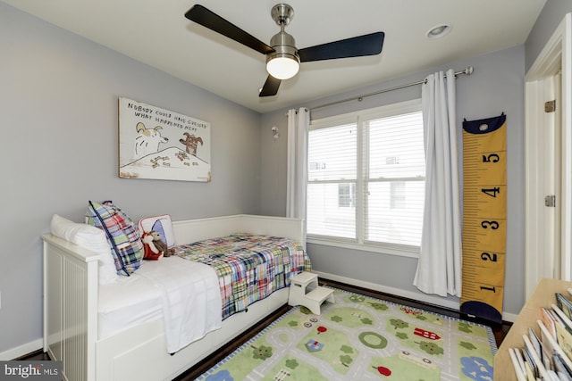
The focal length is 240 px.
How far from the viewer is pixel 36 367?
5.30 ft

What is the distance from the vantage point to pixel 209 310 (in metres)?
1.72

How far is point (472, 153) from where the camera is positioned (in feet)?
7.66

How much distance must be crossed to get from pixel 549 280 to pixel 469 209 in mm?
1291

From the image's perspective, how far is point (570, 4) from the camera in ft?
4.41

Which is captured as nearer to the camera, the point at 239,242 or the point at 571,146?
the point at 571,146

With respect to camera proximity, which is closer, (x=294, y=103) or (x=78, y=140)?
(x=78, y=140)

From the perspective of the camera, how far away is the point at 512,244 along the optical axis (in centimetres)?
219

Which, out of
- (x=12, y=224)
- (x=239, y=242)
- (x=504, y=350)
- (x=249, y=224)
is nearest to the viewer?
(x=504, y=350)

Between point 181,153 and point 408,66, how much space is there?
8.55 feet

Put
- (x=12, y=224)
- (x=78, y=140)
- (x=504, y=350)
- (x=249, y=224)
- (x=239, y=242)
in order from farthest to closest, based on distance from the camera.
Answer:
(x=249, y=224) > (x=239, y=242) > (x=78, y=140) > (x=12, y=224) > (x=504, y=350)

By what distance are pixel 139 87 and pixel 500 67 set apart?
11.2 ft

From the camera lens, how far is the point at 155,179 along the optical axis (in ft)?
8.36

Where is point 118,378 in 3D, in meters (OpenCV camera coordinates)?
(-0.89, 1.00, 1.29)

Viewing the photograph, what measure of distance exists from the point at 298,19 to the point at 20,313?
2.96 m

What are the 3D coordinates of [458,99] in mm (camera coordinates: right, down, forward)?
(1721, -912, 2438)

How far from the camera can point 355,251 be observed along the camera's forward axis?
3.06 metres

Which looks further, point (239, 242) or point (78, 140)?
point (239, 242)

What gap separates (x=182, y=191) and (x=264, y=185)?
143 centimetres

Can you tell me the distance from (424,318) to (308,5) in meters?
2.79

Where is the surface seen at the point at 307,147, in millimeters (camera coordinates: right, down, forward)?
(304, -596, 3387)

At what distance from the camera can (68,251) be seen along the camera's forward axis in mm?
1361

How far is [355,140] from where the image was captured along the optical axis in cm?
309
